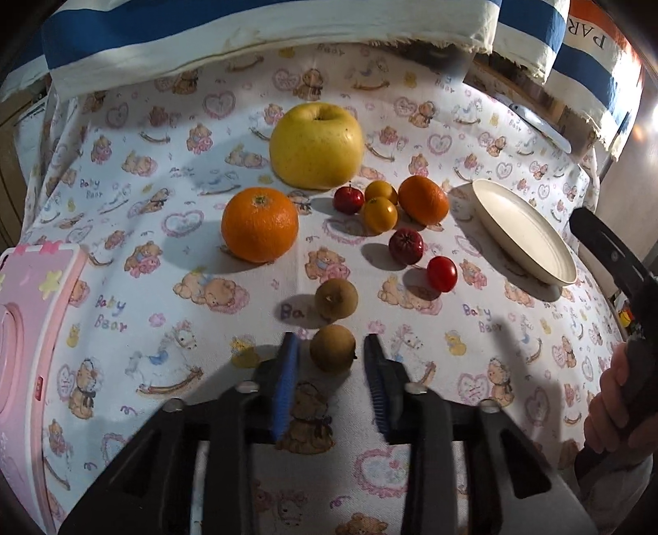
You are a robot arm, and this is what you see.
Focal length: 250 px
Operator: Which is narrower in reality: the big yellow apple or the orange at pixel (259, 219)?
Robot: the orange
Operator: Against the bear-print cloth at pixel (138, 171), is the orange at pixel (259, 219) positioned right or left in this shot?
Robot: right
Operator: Check this for me: is the small brown round fruit at pixel (332, 344) narrower than 0.01 m?
Robot: no
Operator: The small brown round fruit at pixel (332, 344): which way does the bear-print cloth at pixel (138, 171) have to move to get there, right or left?
Robot: right
Operator: The big yellow apple doesn't move. Which way, right or left, does the bear-print cloth at pixel (138, 171) need to travel in the image to reach it?
Robot: right
